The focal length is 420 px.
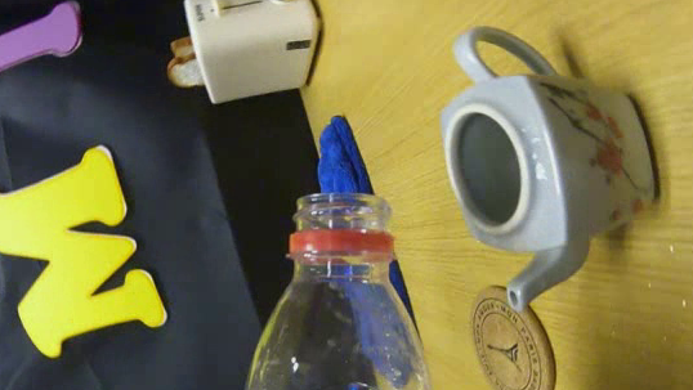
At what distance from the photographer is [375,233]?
0.341ft

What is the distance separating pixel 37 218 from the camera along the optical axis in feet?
1.795

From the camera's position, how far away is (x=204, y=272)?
591 millimetres

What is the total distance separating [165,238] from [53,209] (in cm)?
21.2

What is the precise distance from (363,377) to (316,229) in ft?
0.141

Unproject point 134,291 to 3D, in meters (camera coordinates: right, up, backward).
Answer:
(-0.335, -0.155, -0.571)

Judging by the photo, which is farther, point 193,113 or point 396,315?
point 193,113

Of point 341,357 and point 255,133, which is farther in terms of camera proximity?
point 255,133

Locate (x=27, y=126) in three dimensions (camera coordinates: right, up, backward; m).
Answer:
(-0.537, 0.182, -0.555)

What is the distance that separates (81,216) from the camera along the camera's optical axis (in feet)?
1.841

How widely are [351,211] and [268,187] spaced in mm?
529

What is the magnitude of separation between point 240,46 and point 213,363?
0.533m

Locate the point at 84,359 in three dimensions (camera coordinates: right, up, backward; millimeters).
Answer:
(-467, -294, -561)

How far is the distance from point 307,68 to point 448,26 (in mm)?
302

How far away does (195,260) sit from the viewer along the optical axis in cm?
58.8

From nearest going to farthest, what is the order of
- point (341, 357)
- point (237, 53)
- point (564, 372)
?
point (341, 357), point (564, 372), point (237, 53)

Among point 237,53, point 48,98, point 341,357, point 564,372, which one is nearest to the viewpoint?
point 341,357

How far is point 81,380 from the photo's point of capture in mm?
558

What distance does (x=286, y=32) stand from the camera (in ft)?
1.413

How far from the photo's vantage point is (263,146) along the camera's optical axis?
626 millimetres

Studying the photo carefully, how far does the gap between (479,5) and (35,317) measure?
77.3cm

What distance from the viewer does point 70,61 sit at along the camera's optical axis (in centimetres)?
56.7

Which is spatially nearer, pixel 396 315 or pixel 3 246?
pixel 396 315
